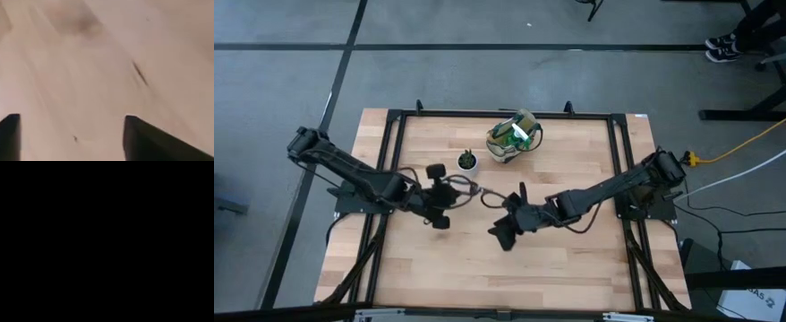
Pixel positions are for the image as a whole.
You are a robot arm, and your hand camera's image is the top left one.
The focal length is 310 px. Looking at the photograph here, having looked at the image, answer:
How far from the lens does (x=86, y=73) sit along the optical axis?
318 millimetres

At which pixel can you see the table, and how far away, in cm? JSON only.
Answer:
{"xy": [67, 131], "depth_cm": 30.8}

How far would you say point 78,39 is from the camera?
336 mm

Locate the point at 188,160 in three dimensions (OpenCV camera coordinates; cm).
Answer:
(1.9, 1.9, 7.7)

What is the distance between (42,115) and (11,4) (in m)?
0.182

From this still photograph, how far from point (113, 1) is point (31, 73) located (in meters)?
0.125

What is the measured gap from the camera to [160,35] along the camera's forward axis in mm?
291

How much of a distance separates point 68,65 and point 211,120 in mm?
153

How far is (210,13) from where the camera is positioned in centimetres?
27.6

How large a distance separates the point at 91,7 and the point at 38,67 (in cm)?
9.3

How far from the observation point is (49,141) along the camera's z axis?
0.315m

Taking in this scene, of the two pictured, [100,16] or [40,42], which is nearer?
[100,16]

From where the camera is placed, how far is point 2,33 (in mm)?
407

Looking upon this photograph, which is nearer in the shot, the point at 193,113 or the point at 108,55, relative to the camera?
the point at 193,113

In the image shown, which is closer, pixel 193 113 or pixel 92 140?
pixel 193 113

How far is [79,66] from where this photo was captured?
0.324m

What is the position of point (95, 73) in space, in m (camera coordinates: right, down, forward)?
(-0.013, -0.007, 0.313)

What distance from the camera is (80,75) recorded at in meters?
0.321
